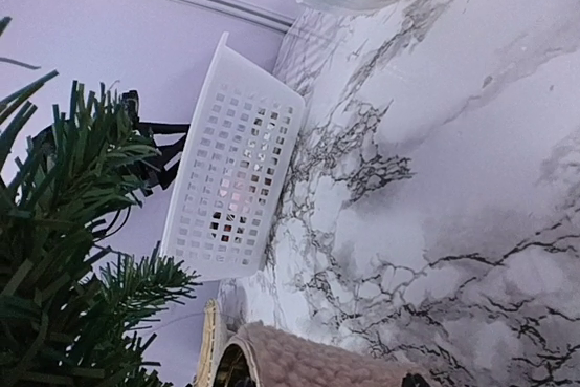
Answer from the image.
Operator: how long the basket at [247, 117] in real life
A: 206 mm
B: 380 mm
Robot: A
